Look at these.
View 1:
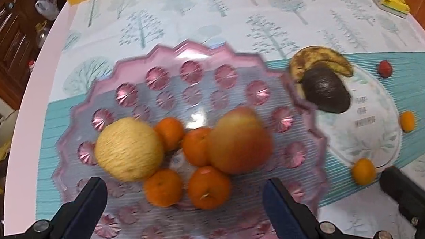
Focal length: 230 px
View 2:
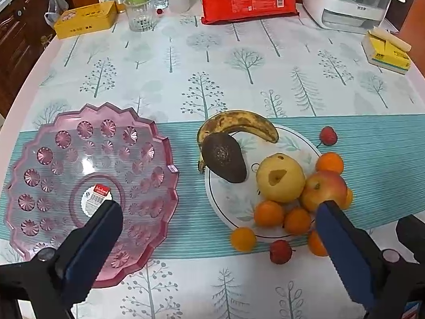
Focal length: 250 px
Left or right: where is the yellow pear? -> right
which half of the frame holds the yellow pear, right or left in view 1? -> left
